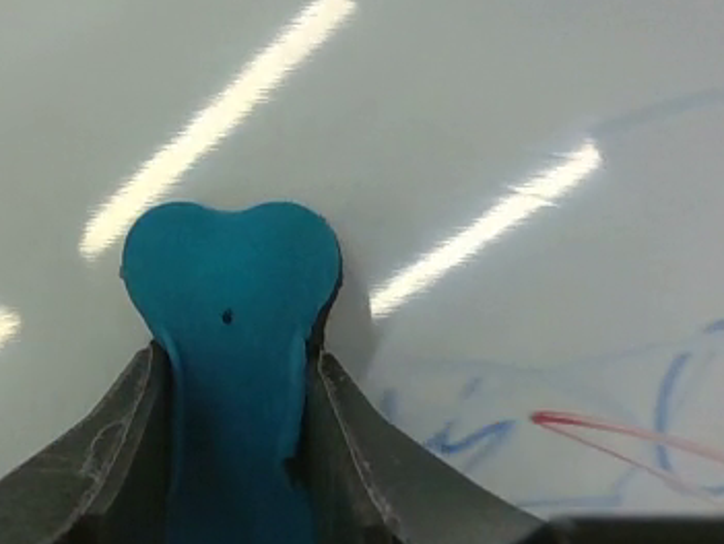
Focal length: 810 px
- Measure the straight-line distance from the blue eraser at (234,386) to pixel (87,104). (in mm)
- 63 mm
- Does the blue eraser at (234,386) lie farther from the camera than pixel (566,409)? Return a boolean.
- false
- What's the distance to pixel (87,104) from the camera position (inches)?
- 5.9 in
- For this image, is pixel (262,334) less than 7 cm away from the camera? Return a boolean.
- false
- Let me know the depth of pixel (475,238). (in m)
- 0.163 m
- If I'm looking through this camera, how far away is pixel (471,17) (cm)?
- 15.6 cm
